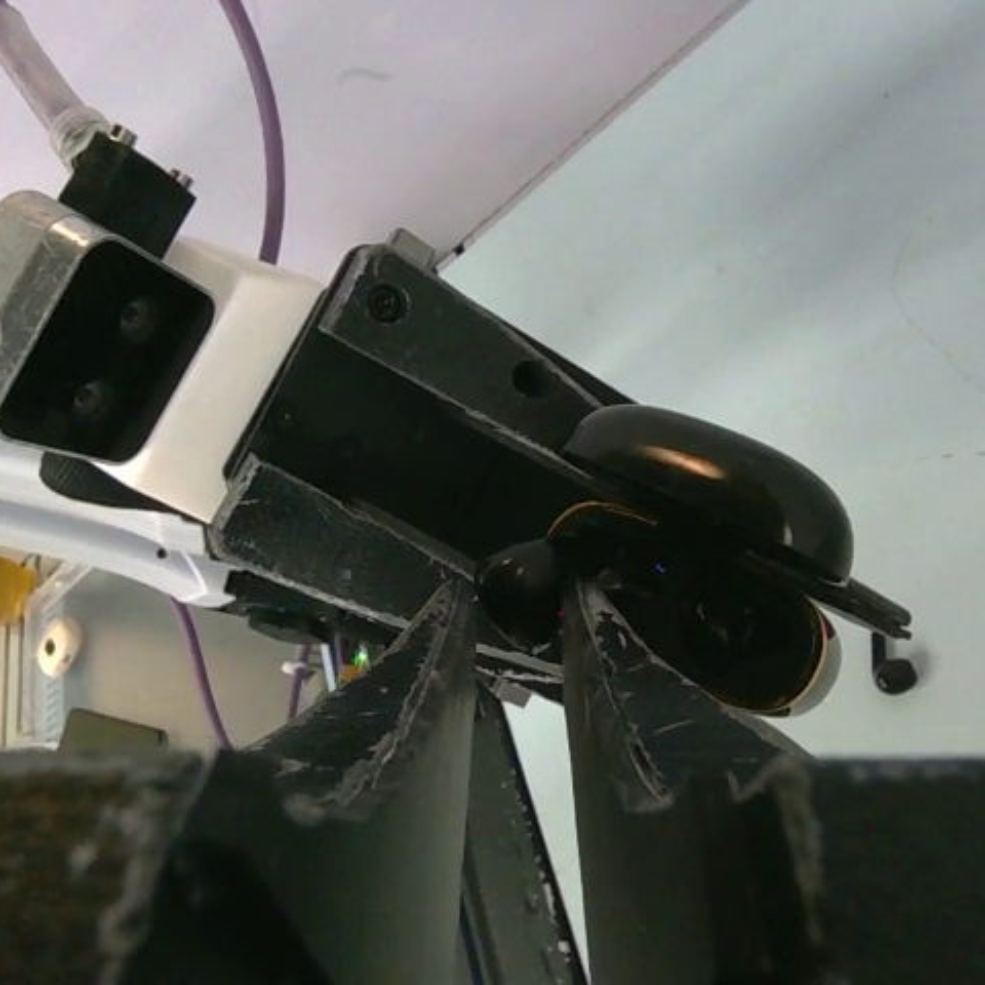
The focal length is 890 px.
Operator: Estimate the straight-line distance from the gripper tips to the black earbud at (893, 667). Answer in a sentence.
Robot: The gap between the jaw tips and the black earbud at (893, 667) is about 11.9 inches.
